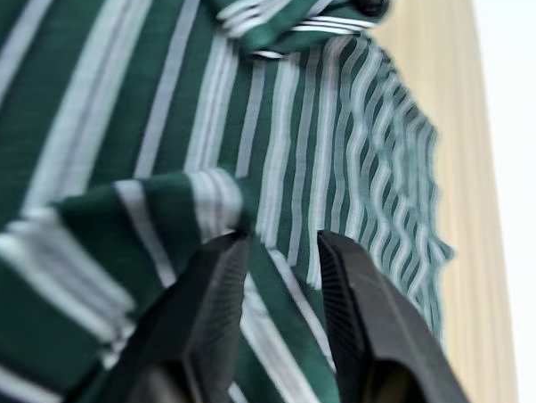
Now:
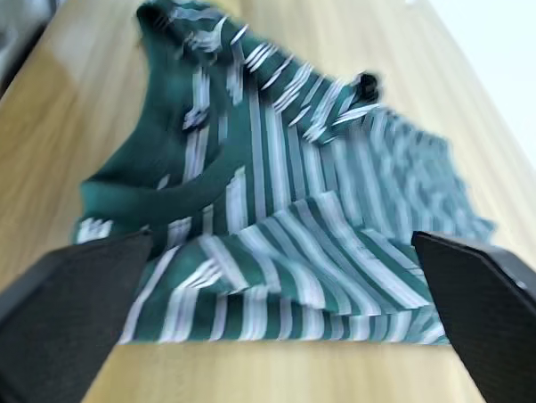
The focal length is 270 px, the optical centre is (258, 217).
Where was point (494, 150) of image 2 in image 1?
[477, 176]
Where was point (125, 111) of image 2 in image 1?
out of view
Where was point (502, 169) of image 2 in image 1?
[476, 201]
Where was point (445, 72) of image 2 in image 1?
[464, 67]
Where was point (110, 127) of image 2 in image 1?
out of view
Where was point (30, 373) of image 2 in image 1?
on the gripper
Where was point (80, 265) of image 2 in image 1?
on the gripper
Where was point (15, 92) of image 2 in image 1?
out of view
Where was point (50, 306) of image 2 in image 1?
on the gripper
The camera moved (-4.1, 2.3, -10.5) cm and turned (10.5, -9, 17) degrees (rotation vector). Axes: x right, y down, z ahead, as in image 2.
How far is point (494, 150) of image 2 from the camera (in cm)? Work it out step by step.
Match in image 1: (477, 176)
Lens distortion: small
With the camera's turn undone = (477, 176) rotated by (-10.5, 9, -17) degrees = (529, 147)
Parallax in x = 529 - 494 = 35 px
Pixels from centre = 529 - 258 = 271 px
Depth = (focal length * move right - pixels from centre * move ahead) / parallax = (270 * (-4.1) - 271 * (-10.5)) / 35 = (-1107 - (-2845.5)) / 35 = 1738.5 / 35 = 49.7 cm
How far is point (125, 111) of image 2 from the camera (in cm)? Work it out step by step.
Match in image 1: out of view, so can't triangulate
Depth ~ 17.6 cm
